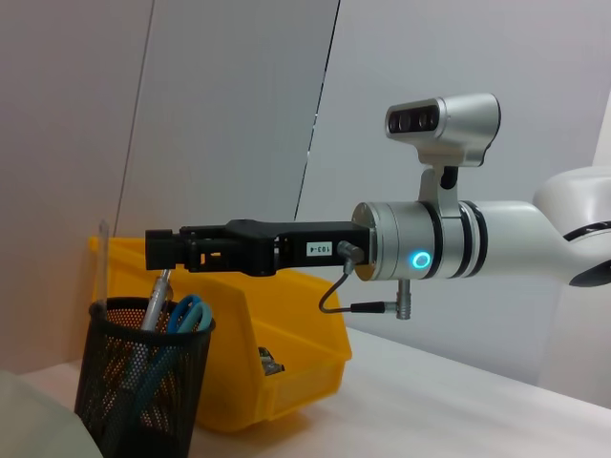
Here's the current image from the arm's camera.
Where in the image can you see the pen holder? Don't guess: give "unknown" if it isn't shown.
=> (144,382)
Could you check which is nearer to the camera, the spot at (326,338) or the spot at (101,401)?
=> The spot at (101,401) is closer to the camera.
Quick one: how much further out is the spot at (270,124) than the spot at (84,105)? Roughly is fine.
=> I'd say 284 millimetres.
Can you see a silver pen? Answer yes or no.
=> yes
